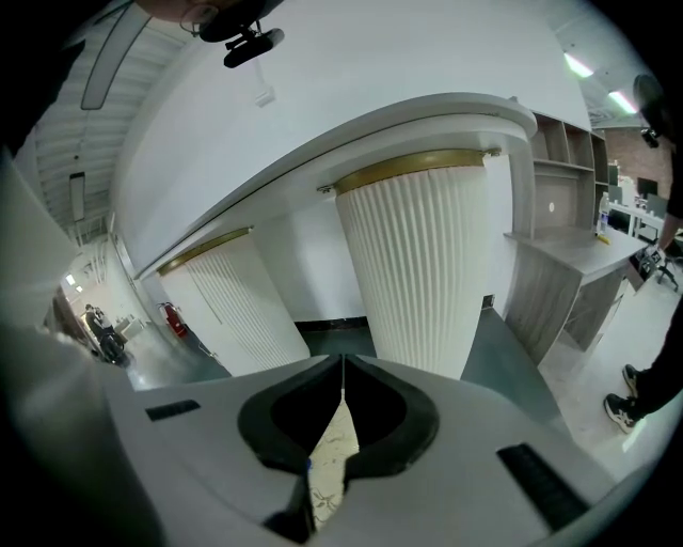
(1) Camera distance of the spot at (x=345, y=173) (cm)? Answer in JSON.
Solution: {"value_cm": 19.2}
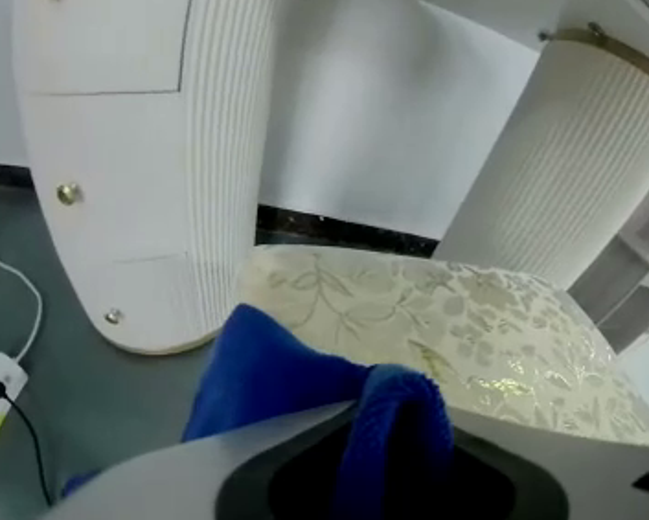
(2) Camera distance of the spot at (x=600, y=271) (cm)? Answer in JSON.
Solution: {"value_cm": 69.7}
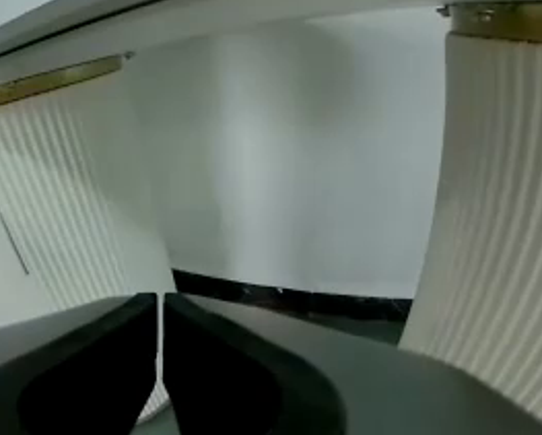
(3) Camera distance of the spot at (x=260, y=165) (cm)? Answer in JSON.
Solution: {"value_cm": 69.9}
